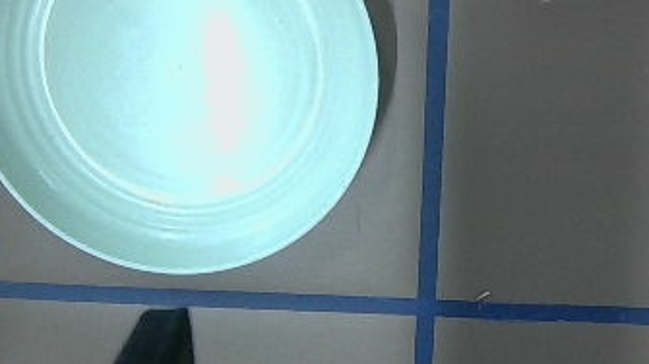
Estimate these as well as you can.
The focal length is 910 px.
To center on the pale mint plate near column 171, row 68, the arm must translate left.
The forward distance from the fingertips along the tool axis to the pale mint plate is 28.0 centimetres.
